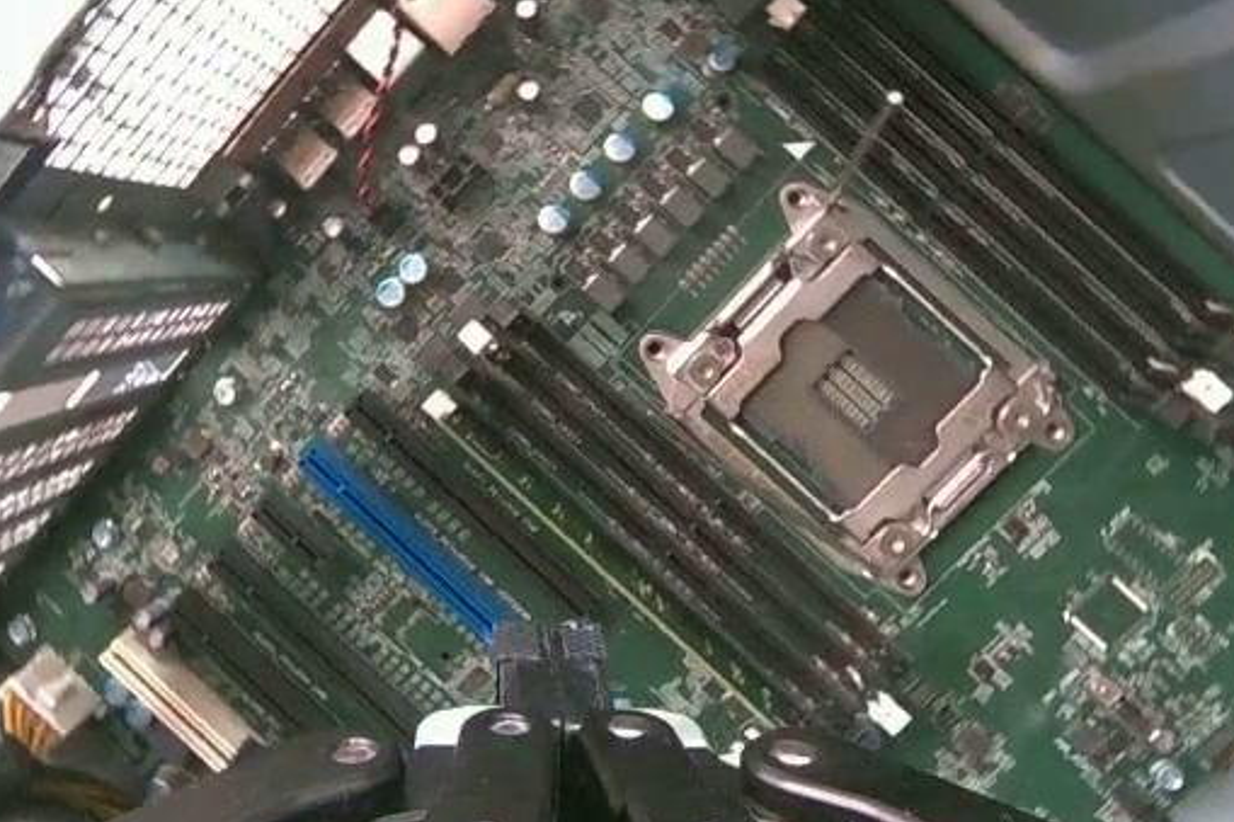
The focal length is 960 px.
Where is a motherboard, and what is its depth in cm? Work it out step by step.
Position in the image: (738, 333)
Edges: (273, 195), (1221, 773)
Size in pixels = √((1221 − 273)² + (773 − 195)²) = 1110 px
Real size ≈ 30.7 cm
Depth = focal length × real size ÷ size in pixels = 960 × 30.7 ÷ 1110 = 26.6 cm
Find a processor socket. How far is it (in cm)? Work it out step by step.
Position in the image: (849, 381)
Edges: (739, 286), (978, 495)
Size in pixels = √((978 − 739)² + (495 − 286)²) = 317 px
Real size ≈ 8.6 cm
Depth = focal length × real size ÷ size in pixels = 960 × 8.6 ÷ 317 = 26.0 cm
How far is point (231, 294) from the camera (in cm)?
26.2
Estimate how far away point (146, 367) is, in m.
0.247
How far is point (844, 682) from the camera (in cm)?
26.2
